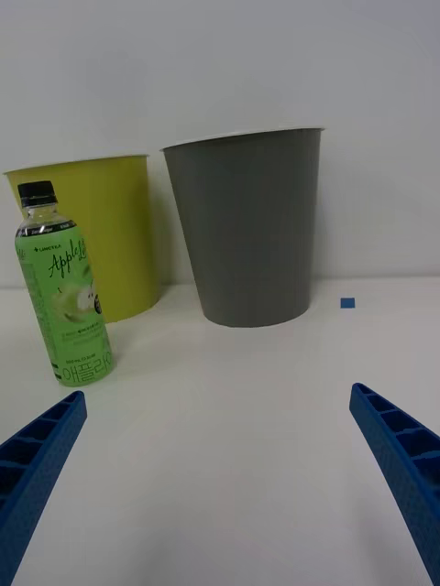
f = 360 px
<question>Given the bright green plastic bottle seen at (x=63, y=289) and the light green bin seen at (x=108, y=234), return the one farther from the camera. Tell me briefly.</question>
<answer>The light green bin, it's more distant.</answer>
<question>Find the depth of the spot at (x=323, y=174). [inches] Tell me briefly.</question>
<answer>Roughly 21.5 inches from the viewpoint.</answer>
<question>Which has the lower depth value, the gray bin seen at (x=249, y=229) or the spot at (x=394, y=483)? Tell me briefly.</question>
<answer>The spot at (x=394, y=483) is in front.</answer>
